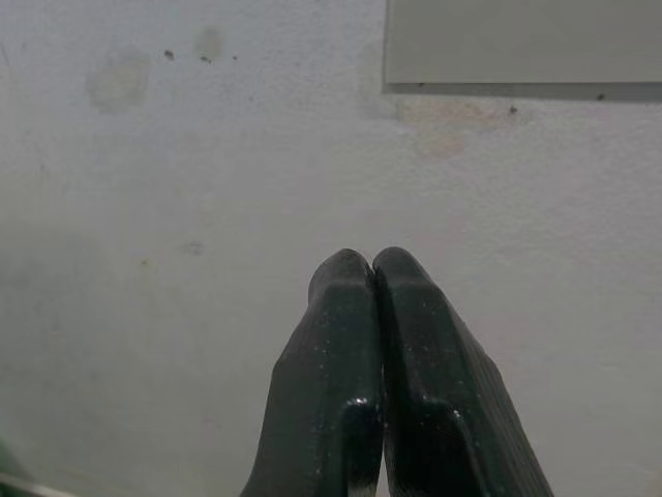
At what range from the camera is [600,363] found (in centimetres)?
34.6

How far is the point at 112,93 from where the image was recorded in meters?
0.372

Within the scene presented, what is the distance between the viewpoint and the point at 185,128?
1.201 ft

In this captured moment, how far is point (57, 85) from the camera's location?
385mm

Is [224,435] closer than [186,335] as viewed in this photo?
No

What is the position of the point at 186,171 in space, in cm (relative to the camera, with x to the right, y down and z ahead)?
(-13.3, -6.6, 38.5)

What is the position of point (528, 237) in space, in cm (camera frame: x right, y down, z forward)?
(15.0, -0.4, 31.9)

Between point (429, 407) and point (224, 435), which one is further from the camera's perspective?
point (224, 435)

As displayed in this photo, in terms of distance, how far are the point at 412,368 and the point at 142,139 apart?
1.276ft

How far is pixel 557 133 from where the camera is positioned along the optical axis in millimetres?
283

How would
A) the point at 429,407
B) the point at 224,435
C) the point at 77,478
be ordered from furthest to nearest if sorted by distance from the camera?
the point at 77,478 → the point at 224,435 → the point at 429,407

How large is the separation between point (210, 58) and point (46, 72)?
174 mm

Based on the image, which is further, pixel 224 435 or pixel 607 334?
pixel 224 435

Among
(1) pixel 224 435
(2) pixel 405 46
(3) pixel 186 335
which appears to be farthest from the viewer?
(1) pixel 224 435

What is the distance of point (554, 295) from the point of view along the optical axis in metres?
0.332

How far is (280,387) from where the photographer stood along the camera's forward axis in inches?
2.45

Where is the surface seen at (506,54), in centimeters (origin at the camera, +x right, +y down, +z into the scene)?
(11.3, -12.3, 27.0)

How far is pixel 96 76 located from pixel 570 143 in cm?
38.9

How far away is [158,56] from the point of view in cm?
34.3

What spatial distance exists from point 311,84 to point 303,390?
11.58 inches

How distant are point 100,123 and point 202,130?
108 millimetres

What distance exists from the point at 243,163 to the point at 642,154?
295 mm

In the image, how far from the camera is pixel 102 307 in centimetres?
50.5
